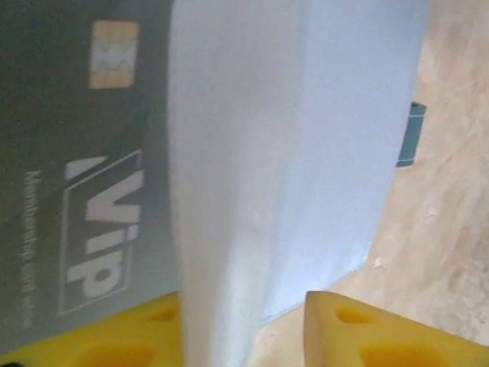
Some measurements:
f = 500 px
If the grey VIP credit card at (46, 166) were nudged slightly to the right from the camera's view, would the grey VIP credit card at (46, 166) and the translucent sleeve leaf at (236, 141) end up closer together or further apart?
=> closer together
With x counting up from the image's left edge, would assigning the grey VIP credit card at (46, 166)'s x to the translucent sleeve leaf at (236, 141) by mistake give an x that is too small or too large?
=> too small
